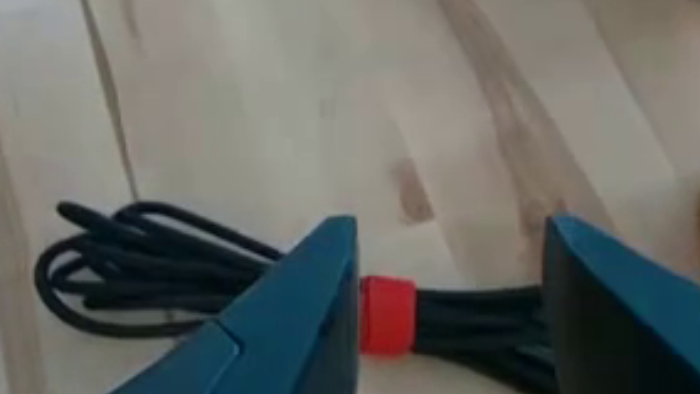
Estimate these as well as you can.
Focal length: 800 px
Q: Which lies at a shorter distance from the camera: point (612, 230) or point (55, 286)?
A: point (55, 286)
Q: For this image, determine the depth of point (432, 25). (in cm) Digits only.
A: 28.2
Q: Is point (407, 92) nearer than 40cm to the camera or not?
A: yes
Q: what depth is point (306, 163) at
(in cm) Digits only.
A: 25.7
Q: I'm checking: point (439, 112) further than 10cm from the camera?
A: yes
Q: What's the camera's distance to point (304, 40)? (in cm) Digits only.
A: 27.3
